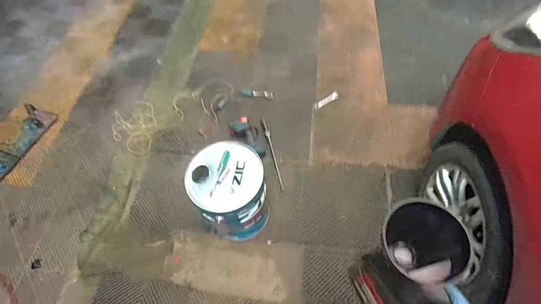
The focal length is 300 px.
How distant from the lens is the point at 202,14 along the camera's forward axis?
2.286 metres

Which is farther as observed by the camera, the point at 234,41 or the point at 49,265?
the point at 234,41

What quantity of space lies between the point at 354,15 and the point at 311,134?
1102mm

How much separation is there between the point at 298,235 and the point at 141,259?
724 millimetres

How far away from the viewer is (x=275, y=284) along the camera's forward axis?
49.91 inches

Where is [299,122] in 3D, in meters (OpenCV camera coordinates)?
(0.165, -0.168, 1.682)

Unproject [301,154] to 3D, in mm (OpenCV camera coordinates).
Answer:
(163, 15, 1574)

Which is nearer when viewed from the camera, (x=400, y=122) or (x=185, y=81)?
(x=400, y=122)

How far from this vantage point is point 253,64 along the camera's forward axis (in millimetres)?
1954

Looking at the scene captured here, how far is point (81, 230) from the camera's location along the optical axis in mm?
1442

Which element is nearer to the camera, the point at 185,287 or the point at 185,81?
the point at 185,287

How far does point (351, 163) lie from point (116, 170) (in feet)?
4.093

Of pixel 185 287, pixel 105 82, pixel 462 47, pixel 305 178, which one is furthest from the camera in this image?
pixel 105 82

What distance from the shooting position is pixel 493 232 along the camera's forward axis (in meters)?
0.841

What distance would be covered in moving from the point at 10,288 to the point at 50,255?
0.191 metres

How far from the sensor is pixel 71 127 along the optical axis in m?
1.763

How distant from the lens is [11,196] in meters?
1.567

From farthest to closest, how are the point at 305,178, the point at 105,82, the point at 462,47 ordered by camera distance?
1. the point at 105,82
2. the point at 462,47
3. the point at 305,178

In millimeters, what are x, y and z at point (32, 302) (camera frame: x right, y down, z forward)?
(-1000, 634, 1262)

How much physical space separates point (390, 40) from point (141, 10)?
1.981 m

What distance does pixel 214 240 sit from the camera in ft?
4.537

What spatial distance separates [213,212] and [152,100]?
1.071 m

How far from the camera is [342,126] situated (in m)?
1.672
